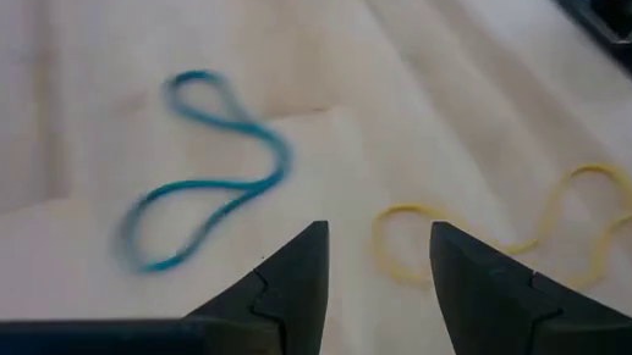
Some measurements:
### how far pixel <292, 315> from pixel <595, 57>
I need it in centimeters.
27.2 centimetres

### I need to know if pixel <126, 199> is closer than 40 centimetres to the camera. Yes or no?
yes

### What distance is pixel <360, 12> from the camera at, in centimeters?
24.5 centimetres

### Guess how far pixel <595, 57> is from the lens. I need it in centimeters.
23.8 centimetres

